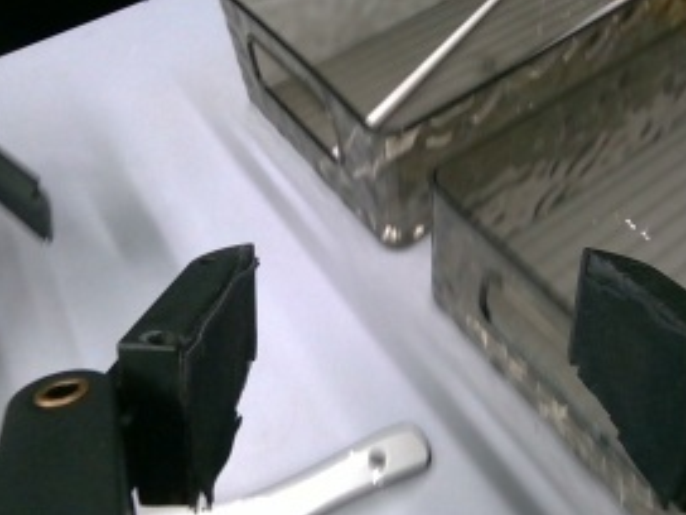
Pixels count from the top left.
In this photo, of the point at (x=399, y=71) and the point at (x=397, y=331), the more distant one is the point at (x=399, y=71).
From the lens, the point at (x=240, y=135) is about 32.1 cm away.
The distance from the point at (x=253, y=66) to the point at (x=240, y=135) is 4.8 cm.
